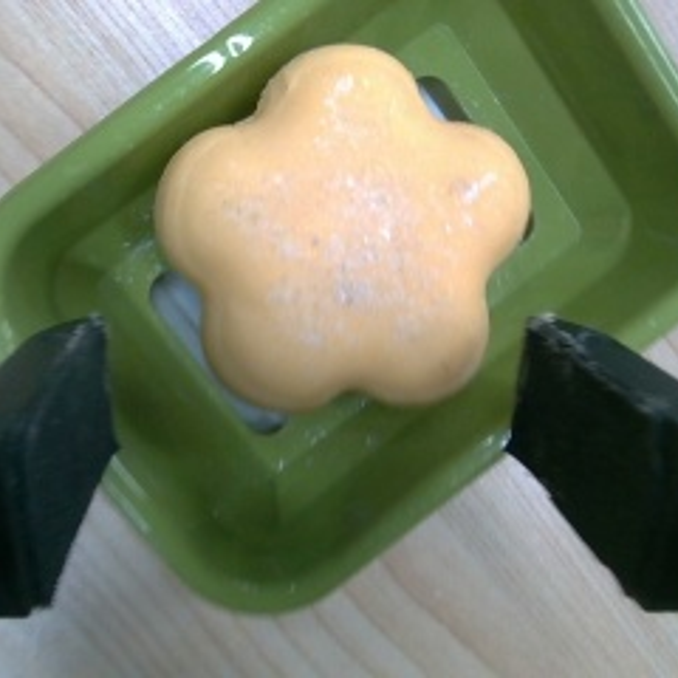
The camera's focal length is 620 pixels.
1. What's the minimum gripper opening that fits around the orange flower-shaped soap? Tell me briefly.
Looks like 4.8 centimeters.
2. I want to know how far the green soap dish is from the camera. Tell me briefly.
11.3 centimeters, roughly.
3. Next, the distance between the green soap dish near x=656, y=170 and the orange flower-shaped soap near x=340, y=224. Tell me briefly.
It comes to 7.3 centimeters.
